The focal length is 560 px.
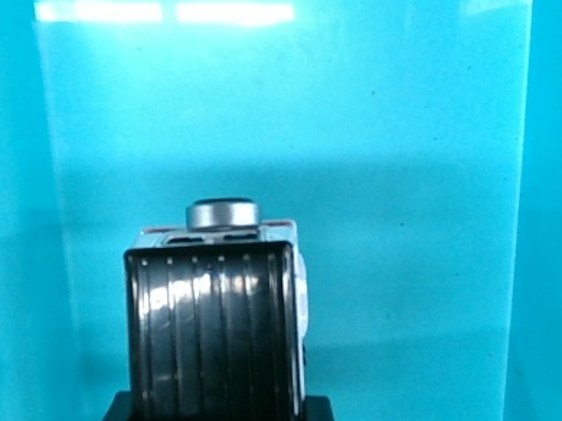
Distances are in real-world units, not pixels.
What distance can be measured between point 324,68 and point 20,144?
133 mm

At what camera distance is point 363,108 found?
0.261m

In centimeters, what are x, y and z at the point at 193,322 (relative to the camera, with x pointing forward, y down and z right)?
(14.1, 2.8, -2.2)

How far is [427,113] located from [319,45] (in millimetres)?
60

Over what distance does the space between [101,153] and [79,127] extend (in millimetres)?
15

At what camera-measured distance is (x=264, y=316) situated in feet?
0.464

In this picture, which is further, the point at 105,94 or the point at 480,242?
the point at 480,242

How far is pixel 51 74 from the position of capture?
23.9 cm

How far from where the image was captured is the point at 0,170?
0.196 meters

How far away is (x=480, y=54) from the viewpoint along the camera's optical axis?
262 millimetres

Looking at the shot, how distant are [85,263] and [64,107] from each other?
0.233 ft

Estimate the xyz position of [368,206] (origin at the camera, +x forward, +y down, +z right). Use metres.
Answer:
(0.269, -0.002, 0.042)

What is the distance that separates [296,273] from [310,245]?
4.96 inches

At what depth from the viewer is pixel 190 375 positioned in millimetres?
141

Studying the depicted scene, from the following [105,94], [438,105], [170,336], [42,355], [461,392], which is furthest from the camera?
[461,392]

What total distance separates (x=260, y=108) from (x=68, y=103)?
85 mm

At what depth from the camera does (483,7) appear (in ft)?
0.846

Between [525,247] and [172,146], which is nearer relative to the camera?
[172,146]

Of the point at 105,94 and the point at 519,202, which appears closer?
the point at 105,94

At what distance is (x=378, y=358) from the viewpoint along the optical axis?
0.285 metres

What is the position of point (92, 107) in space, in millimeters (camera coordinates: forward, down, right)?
(244, -45, -83)

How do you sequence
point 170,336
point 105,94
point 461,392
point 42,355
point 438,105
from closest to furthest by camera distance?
1. point 170,336
2. point 42,355
3. point 105,94
4. point 438,105
5. point 461,392

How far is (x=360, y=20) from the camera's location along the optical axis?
0.253 m
